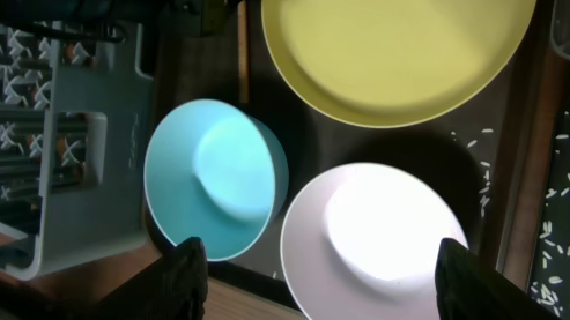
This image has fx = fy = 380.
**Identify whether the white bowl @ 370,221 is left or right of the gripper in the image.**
right

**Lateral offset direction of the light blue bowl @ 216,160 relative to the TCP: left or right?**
left

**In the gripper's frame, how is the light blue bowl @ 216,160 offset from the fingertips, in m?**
0.089 metres to the left, 0.086 metres down and 0.216 metres forward

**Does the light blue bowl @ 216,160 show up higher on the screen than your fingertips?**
yes

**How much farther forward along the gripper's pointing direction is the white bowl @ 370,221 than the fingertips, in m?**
0.150 metres

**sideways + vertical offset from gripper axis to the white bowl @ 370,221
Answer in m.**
0.038 metres to the right and 0.100 metres down

